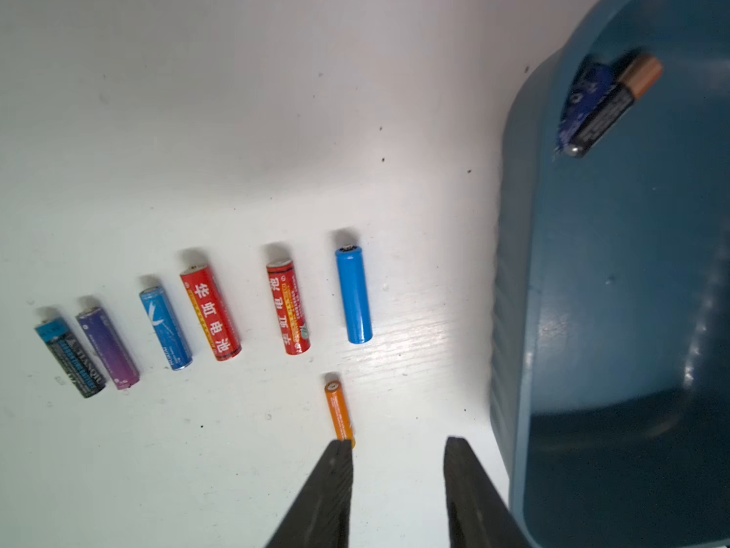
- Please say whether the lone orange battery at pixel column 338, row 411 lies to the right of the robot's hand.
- No
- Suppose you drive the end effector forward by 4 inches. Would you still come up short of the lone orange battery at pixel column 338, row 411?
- No
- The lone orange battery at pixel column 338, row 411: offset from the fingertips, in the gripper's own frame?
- Left: 1.5 inches, down: 2.7 inches and forward: 2.9 inches
